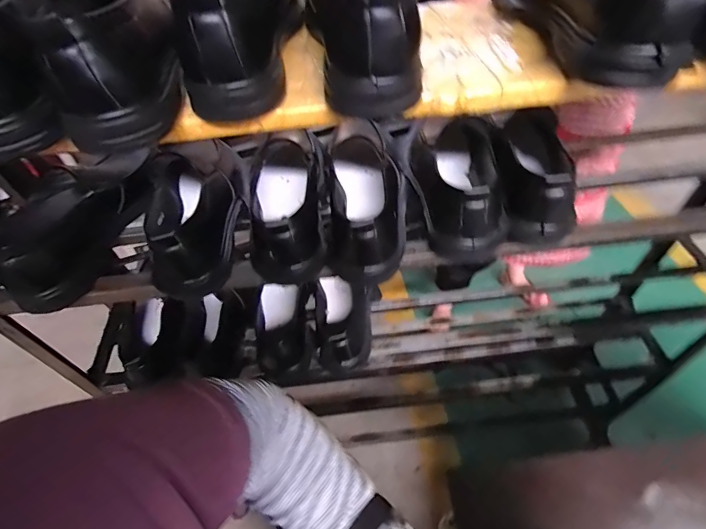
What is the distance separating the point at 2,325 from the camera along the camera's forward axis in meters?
0.54

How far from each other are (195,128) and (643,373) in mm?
1096

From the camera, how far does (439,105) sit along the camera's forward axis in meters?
0.36

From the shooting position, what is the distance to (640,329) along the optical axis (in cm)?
96.1

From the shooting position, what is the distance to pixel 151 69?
0.34 m

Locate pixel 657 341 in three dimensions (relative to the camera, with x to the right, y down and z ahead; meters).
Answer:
(0.707, 0.179, 0.929)

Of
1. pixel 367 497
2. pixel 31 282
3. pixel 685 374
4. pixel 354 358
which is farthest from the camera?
pixel 685 374

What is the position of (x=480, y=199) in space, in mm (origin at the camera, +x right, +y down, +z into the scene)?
(139, -70, 434)

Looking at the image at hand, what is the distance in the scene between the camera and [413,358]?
0.97 metres

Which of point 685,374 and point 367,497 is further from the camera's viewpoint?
point 685,374

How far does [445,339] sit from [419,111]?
1.488 feet

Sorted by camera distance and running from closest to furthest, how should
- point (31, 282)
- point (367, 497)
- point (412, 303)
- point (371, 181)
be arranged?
point (367, 497), point (31, 282), point (371, 181), point (412, 303)

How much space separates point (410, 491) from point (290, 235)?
114.5 centimetres

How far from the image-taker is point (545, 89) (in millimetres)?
356

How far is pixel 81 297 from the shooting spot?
19.92 inches

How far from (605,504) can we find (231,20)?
2.453 ft

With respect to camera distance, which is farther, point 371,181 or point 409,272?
point 409,272

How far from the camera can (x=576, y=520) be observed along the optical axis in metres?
0.57

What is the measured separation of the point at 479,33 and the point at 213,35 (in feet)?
0.92

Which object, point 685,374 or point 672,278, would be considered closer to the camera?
point 672,278

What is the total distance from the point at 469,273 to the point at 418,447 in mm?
599

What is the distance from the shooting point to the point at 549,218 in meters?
0.47

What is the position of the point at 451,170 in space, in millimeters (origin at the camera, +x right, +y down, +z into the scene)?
(149, -142, 602)
